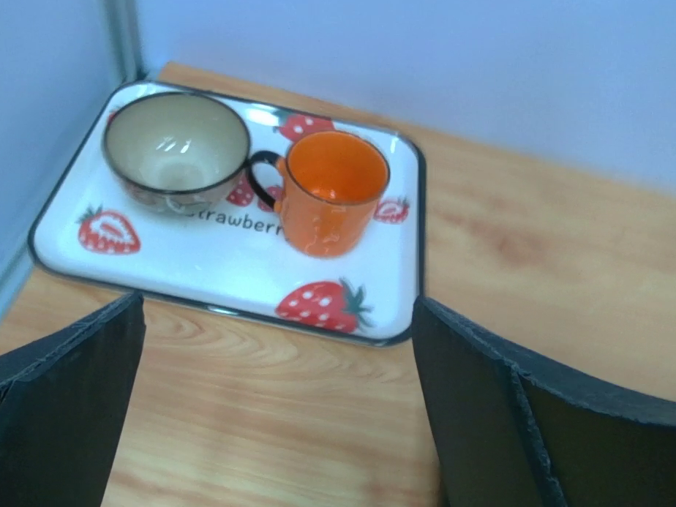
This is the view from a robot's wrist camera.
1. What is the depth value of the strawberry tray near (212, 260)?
Around 43 cm
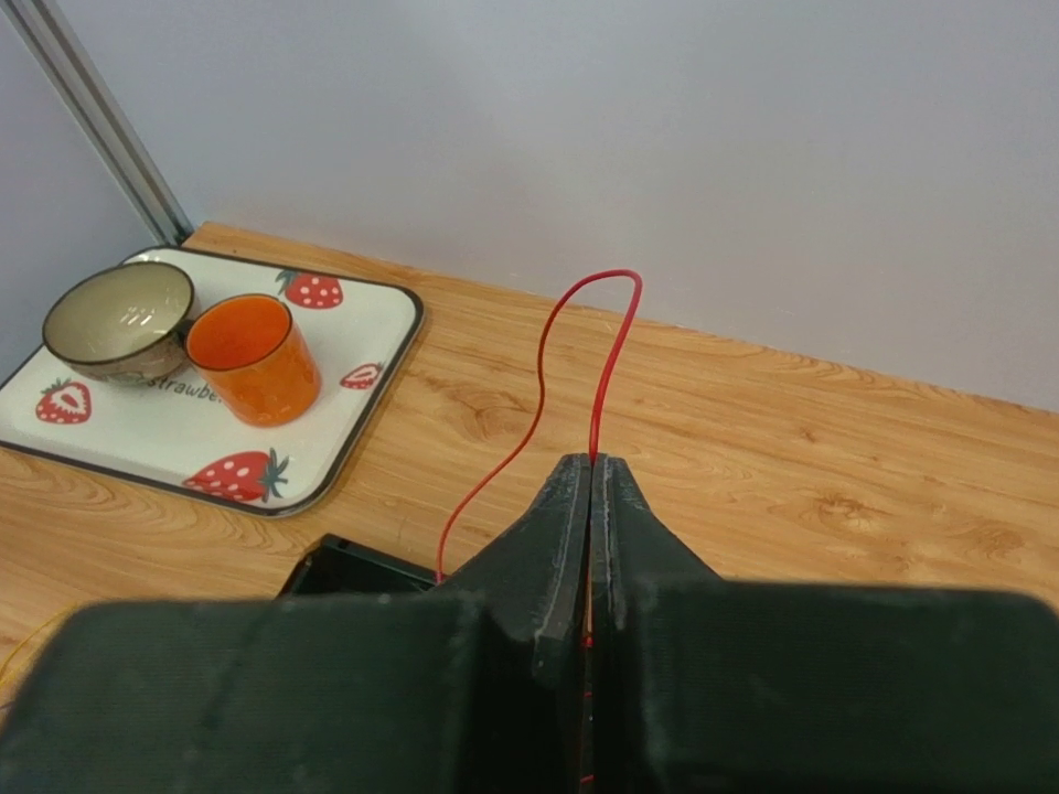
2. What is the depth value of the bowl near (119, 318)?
Around 67 cm
